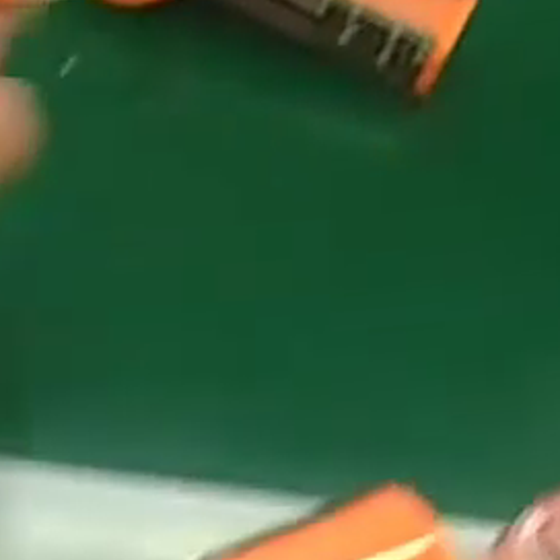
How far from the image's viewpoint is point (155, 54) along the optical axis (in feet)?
1.861

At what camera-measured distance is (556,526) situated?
37.3 cm

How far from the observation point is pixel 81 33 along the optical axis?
1.816ft

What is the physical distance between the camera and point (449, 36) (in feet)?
1.734

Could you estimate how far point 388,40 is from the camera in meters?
0.525

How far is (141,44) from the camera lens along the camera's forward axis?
0.562 meters
